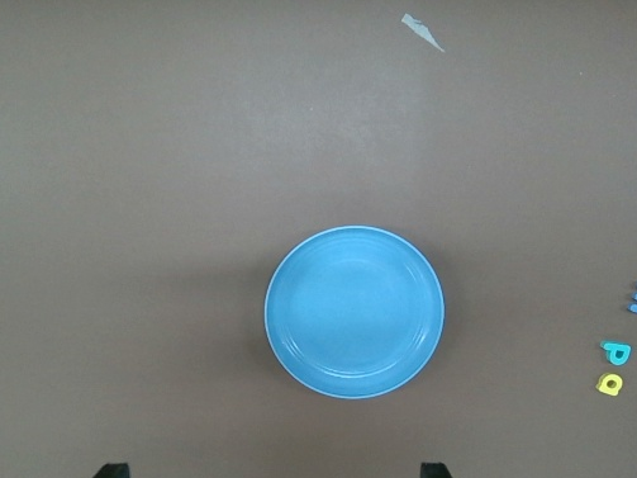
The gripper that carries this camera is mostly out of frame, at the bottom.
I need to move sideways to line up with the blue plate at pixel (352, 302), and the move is 6.0 centimetres right.
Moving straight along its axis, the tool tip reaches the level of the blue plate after 39.4 centimetres.
